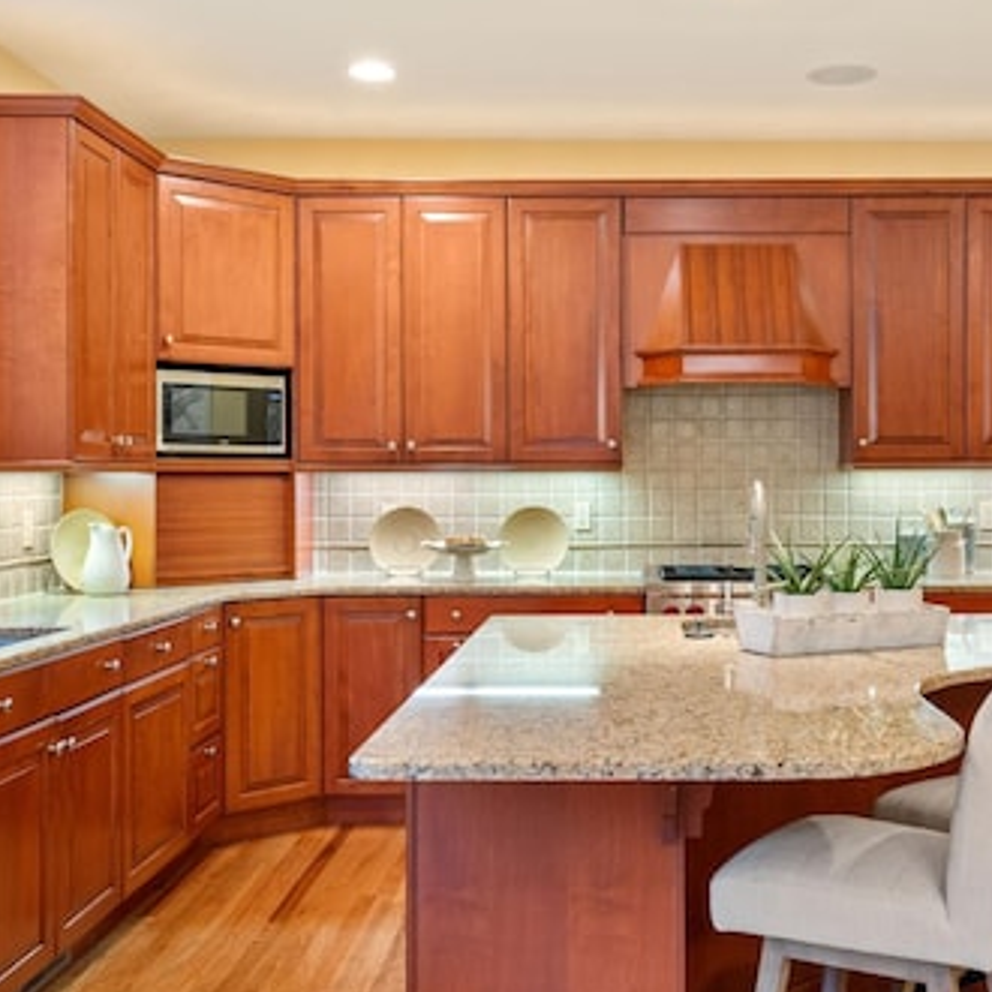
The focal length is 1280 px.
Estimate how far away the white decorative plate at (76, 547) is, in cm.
439.5
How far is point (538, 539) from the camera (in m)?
5.250
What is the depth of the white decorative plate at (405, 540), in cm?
520.7
